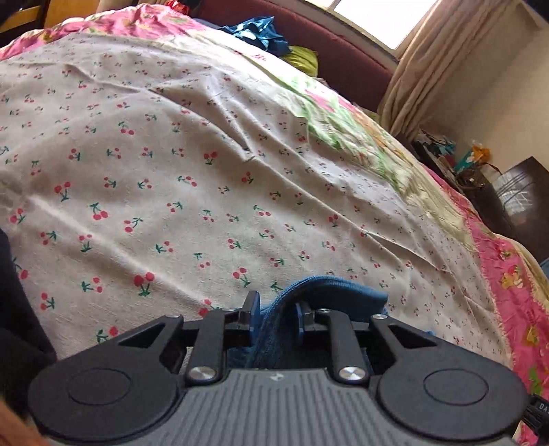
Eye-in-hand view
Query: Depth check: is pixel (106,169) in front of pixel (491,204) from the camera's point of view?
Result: yes
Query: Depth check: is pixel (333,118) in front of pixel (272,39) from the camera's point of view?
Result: yes
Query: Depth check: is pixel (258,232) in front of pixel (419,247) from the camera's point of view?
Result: yes
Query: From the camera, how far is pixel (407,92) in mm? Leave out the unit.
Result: 1478
